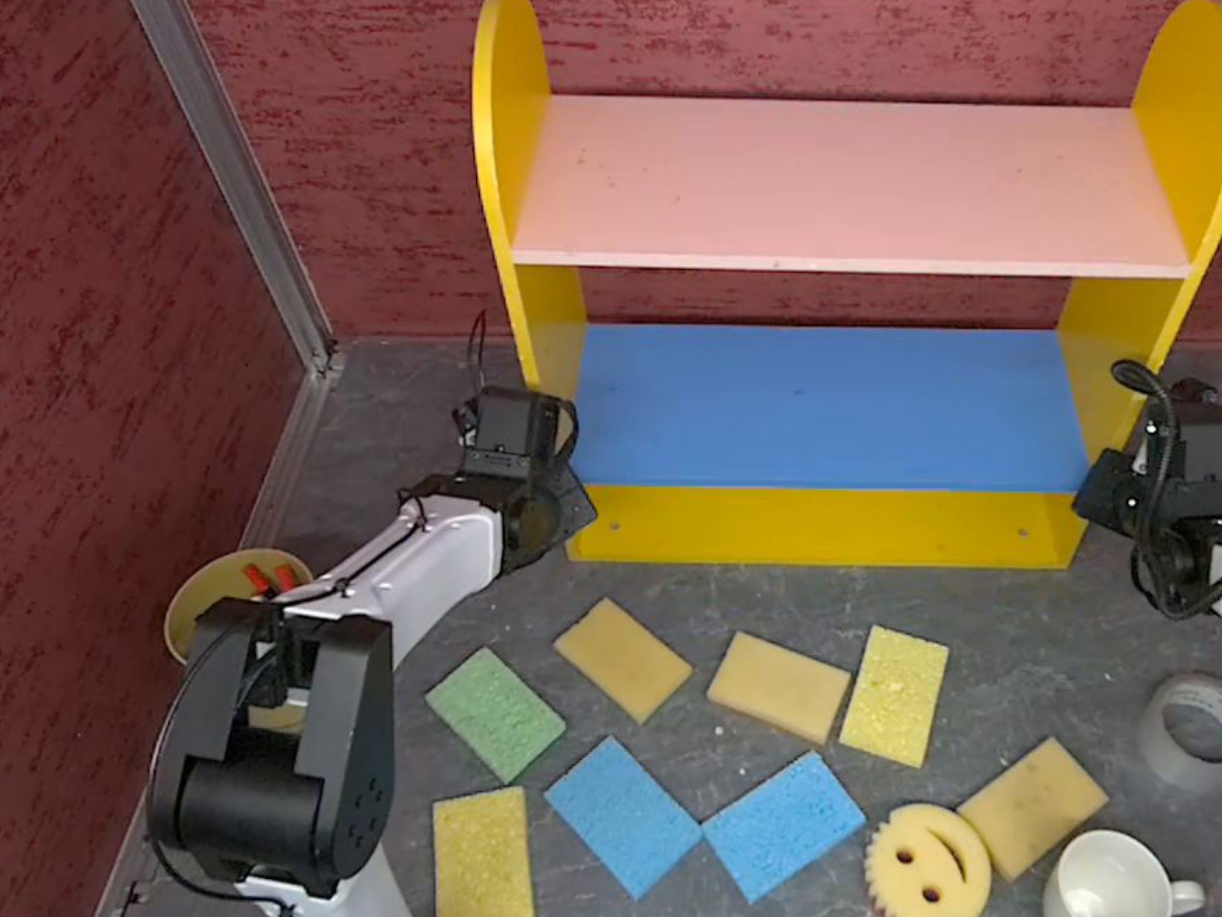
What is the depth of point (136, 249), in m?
0.92
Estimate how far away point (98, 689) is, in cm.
86.2
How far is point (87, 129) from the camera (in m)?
0.84
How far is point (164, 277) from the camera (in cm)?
95.8
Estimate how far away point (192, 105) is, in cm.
99.6
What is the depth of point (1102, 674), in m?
0.96
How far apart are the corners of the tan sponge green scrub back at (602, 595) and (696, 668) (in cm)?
12.0
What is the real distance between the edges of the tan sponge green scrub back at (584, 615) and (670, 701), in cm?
11.6
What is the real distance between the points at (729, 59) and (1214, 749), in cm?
78.7
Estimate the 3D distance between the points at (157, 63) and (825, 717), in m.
0.87
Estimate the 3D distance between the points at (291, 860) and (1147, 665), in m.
0.77
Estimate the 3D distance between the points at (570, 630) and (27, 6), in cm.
66.9
